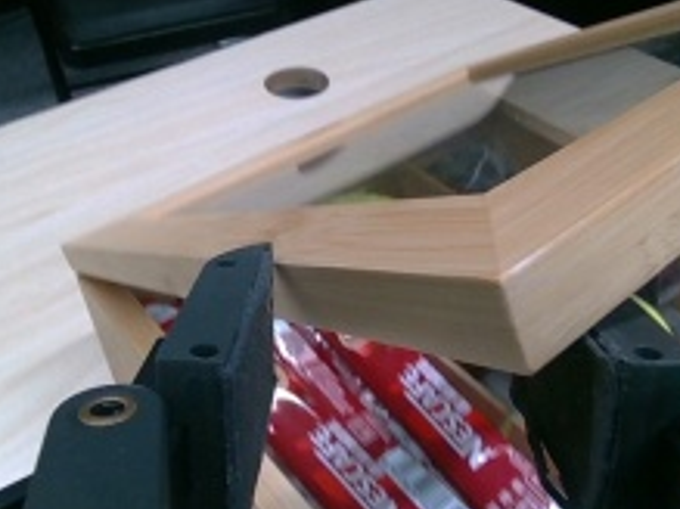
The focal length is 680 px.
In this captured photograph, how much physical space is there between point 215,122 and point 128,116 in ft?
0.21

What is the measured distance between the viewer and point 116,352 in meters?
0.27

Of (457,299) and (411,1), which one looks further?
(411,1)

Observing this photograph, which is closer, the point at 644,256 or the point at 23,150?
the point at 644,256

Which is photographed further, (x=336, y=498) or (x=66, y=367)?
(x=66, y=367)

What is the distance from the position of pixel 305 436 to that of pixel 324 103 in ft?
1.10

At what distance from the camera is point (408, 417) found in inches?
8.70

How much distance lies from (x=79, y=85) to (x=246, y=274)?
4.858ft

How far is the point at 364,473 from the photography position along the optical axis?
202 millimetres

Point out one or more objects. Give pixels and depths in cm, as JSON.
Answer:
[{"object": "lid", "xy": [616, 190], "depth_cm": 8.0}]

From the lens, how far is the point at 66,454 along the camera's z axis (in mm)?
61

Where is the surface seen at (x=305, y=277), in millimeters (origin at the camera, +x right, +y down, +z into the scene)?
(-5, 4, 105)

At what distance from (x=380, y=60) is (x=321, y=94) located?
73mm

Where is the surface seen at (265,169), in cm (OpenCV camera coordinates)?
(-3.3, -3.8, 30.1)

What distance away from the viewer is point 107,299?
250 millimetres

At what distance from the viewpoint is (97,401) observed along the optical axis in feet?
0.23

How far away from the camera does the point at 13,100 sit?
1765 mm

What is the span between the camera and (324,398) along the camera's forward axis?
0.22m
